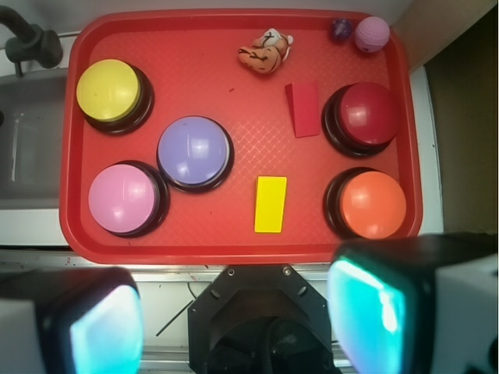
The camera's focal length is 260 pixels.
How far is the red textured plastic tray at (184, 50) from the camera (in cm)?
29.9
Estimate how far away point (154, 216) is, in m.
0.268
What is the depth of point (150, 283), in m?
0.290
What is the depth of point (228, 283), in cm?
26.9
